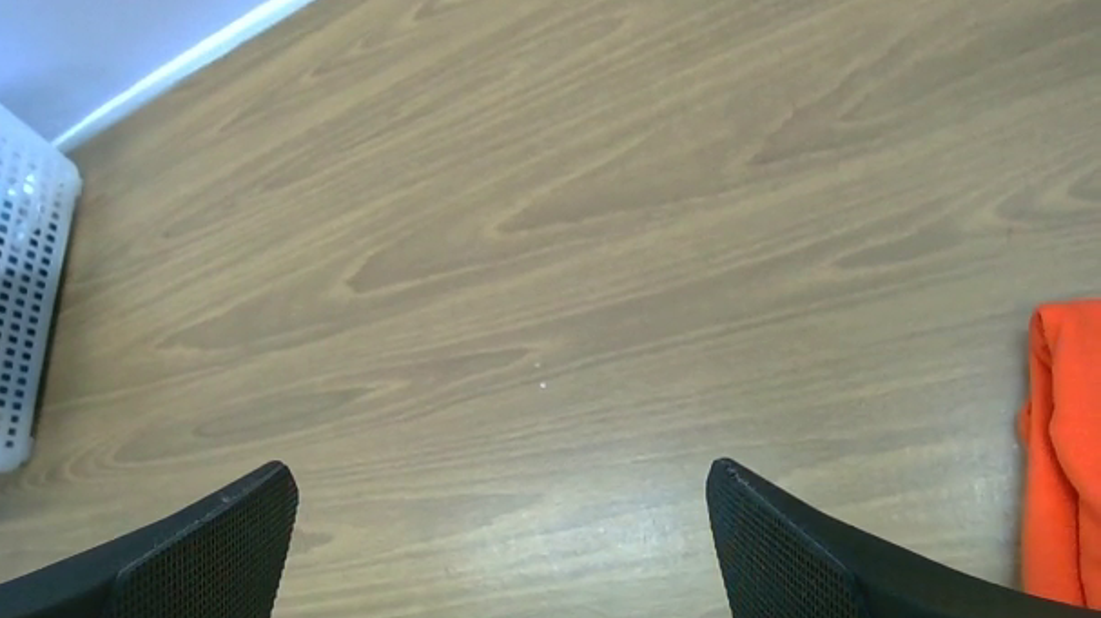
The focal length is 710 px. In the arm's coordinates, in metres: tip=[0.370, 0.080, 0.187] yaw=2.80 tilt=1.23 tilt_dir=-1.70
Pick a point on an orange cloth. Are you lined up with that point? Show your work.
Orange cloth: at (1062, 408)
Where the gripper would land if lowered straight down: (725, 537)
Offset right in the image: about 0.116 m
Offset up in the image: about 0.031 m
Image right, in the arm's axes = (cos(yaw), sin(yaw)) = (cos(2.80), sin(2.80)) = (-0.942, 0.335)
Image up, in the arm's axes = (-sin(yaw), cos(yaw)) = (-0.335, -0.942)
Move = offset right * image right + offset up * image up = 0.116 * (-0.942, 0.335) + 0.031 * (-0.335, -0.942) = (-0.120, 0.010) m
Target = tip + move = (0.370, 0.080) + (-0.120, 0.010) = (0.250, 0.090) m
Length of the move = sqrt((-0.120)^2 + 0.010^2) = 0.120 m
Lined up (within 0.02 m)? 0.120 >= 0.02, so no
